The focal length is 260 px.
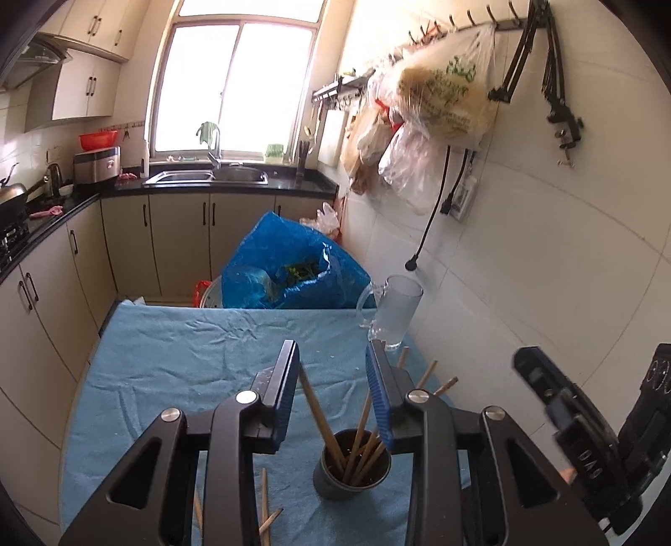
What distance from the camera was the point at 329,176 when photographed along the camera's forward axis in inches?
60.62

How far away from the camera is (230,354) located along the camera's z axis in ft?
1.46

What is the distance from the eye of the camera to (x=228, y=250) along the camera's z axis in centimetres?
140.5

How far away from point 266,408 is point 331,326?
508 millimetres

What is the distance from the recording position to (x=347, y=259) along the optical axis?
2.745 ft

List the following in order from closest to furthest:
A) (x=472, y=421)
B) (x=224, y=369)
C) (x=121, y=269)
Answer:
1. (x=472, y=421)
2. (x=224, y=369)
3. (x=121, y=269)

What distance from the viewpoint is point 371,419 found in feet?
1.28

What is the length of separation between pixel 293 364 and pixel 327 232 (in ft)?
3.90

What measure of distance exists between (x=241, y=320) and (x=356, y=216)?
80.4cm

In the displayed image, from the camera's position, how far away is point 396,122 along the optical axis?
2.071ft

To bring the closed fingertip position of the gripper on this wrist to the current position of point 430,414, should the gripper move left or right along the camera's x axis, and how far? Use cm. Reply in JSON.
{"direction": "right", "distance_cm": 3.0}

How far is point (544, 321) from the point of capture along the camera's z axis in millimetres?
358

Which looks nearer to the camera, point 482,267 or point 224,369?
point 224,369

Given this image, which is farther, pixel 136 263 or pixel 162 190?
pixel 136 263

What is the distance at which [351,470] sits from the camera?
0.26 meters

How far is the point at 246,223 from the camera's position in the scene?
4.461ft

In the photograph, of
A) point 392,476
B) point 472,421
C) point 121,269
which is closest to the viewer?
point 472,421

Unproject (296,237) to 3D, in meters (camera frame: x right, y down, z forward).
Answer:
(-0.115, -0.139, 0.804)

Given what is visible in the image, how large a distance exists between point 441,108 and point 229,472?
0.59 meters

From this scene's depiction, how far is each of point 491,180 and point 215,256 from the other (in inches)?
55.45

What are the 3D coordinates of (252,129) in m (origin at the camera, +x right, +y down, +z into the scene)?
(-0.600, -1.120, 1.610)

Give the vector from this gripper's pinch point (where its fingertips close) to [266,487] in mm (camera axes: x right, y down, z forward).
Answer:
(-89, 242, 125)

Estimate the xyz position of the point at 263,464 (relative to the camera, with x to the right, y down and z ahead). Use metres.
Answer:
(-0.098, 0.258, 0.285)

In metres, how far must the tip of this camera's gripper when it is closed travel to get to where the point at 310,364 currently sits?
0.36

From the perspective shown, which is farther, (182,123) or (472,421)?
(182,123)

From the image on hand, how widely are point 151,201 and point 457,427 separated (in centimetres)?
154.4

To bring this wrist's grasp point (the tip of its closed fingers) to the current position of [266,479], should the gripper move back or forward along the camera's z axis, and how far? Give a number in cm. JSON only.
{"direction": "forward", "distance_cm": 13.6}
